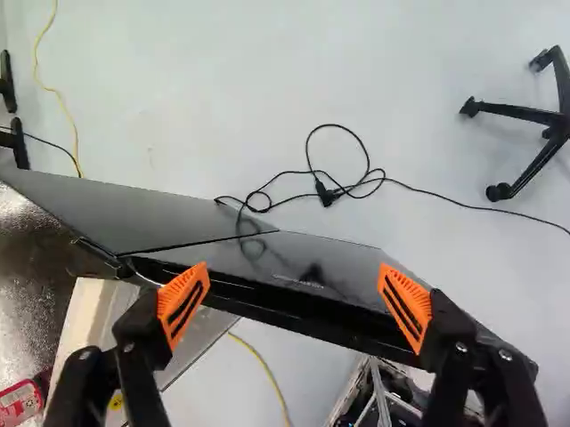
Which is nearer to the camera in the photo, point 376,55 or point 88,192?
point 88,192

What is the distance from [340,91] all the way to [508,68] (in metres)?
0.708

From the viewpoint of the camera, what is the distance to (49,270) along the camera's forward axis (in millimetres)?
317

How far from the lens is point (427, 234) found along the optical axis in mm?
930

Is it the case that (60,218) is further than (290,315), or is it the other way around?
(60,218)

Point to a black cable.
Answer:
(325, 195)

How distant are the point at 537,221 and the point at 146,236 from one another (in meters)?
1.338

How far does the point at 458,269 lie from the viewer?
90.2cm

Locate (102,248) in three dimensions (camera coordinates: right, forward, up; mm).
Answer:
(-256, 283, -36)

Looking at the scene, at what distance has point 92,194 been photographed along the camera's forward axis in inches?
17.95

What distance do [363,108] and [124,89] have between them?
1.443 m

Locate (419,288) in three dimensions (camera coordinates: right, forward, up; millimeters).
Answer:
(84, 141, -44)

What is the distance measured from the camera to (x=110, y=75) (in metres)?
1.322

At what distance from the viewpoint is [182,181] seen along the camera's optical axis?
1.207 m

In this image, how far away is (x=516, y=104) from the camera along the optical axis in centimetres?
86.4

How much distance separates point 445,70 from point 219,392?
75.29 inches

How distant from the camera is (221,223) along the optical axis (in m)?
0.675

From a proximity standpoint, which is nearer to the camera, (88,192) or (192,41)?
(88,192)
